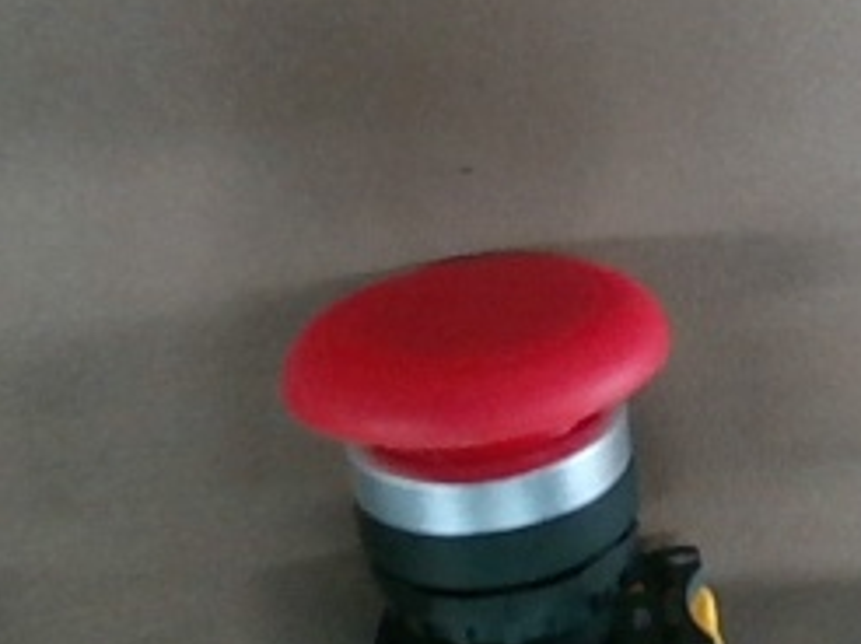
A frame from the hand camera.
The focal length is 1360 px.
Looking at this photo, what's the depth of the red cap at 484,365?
Somewhere near 5.0 inches.

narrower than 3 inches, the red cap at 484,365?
Yes.

